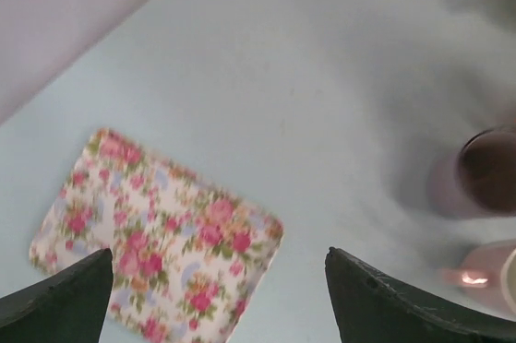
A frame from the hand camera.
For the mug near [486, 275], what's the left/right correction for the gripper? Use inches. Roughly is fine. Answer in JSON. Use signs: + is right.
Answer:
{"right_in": 10}
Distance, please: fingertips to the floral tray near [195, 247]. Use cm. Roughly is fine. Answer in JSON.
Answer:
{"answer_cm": 32}
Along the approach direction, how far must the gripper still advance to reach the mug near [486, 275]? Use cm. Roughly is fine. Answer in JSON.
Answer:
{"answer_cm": 8}
